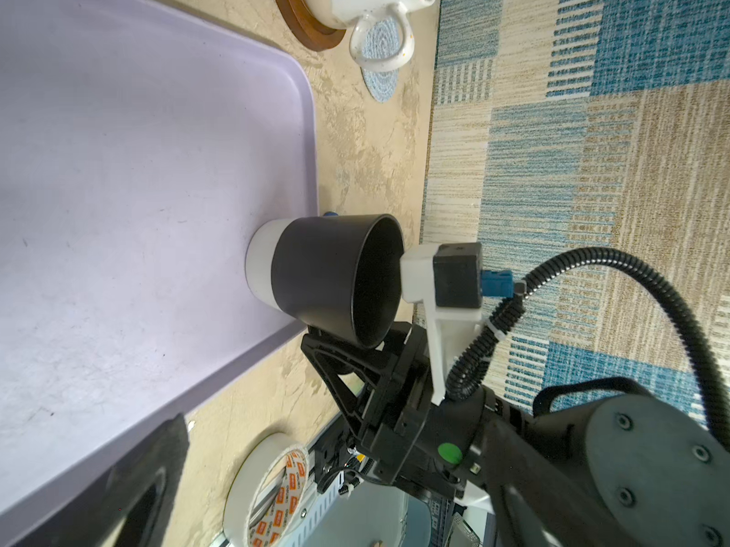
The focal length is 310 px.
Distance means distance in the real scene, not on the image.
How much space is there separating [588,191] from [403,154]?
322mm

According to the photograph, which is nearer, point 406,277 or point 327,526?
point 406,277

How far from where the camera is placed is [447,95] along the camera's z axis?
0.63 m

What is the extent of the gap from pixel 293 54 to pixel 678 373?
27.61 inches

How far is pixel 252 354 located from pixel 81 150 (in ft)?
0.56

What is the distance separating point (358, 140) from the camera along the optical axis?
0.36 m

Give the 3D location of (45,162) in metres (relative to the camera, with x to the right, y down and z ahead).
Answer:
(-0.142, -0.046, 0.120)

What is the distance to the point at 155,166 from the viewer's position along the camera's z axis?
16.2cm

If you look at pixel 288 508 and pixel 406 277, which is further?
pixel 288 508

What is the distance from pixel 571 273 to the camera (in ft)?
1.91

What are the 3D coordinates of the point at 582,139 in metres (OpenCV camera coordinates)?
(0.360, -0.211, 0.547)

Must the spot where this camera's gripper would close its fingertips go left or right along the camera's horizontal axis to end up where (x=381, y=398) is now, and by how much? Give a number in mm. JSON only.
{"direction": "right", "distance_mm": 20}

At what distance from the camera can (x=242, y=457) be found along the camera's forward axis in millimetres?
263

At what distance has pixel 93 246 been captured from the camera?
0.14 m

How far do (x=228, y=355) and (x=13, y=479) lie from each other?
120 millimetres

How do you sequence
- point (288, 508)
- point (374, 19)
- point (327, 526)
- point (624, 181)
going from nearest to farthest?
1. point (374, 19)
2. point (288, 508)
3. point (327, 526)
4. point (624, 181)

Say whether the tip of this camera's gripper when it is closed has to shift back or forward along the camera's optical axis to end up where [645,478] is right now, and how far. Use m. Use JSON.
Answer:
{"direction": "forward", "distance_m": 0.042}

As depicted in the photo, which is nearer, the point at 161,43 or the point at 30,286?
the point at 30,286

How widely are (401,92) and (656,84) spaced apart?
38.0 cm

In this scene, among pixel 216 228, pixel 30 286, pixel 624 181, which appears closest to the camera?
pixel 30 286

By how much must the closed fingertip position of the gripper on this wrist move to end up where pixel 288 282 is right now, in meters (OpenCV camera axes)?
(-0.043, -0.042, 0.112)

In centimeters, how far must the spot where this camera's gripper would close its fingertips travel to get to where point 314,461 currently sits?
33.9

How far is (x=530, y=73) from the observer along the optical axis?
56.5 centimetres

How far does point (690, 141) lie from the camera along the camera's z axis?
492mm

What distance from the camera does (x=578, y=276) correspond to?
1.902ft

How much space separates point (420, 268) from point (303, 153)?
0.531 feet

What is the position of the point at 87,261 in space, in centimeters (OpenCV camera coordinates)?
(-14.0, -0.5, 13.9)
